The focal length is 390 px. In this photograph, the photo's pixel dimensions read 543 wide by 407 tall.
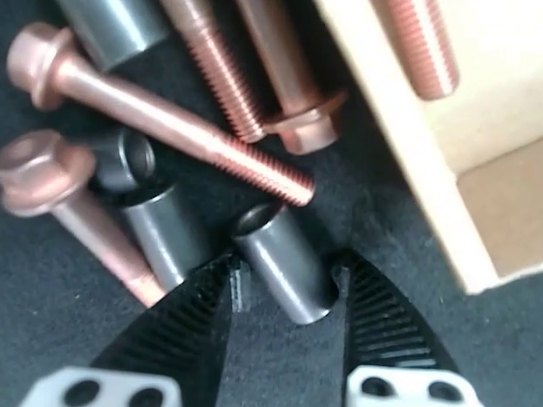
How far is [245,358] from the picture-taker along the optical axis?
0.158 metres

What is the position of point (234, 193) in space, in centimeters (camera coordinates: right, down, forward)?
(-1.2, -0.3, 12.6)

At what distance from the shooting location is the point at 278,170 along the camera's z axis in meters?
0.113

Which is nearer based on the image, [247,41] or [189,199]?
[247,41]

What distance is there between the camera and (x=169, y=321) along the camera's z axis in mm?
97

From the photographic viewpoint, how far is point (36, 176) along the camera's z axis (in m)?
0.096

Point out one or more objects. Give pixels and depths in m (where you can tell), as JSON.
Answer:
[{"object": "flanged bolt", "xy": [87, 226], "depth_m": 0.114}, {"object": "long bolt", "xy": [204, 57], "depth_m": 0.097}, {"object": "cardboard box", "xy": [400, 156]}, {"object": "grey sleeve", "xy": [113, 25], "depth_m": 0.087}]

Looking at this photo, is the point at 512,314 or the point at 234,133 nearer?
the point at 234,133

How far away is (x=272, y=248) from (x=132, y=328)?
44mm

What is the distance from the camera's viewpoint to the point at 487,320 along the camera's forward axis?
147 mm

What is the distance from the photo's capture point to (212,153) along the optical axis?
10.8 cm

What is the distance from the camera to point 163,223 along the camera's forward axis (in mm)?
116

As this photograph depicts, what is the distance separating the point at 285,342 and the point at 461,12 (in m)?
0.122

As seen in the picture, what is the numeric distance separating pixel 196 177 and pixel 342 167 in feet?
0.149

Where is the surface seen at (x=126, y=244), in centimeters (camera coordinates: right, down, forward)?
(-4.5, 1.3, 12.3)

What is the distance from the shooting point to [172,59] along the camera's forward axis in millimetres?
106

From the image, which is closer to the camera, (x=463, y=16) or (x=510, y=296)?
(x=463, y=16)

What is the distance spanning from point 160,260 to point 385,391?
7.2 cm
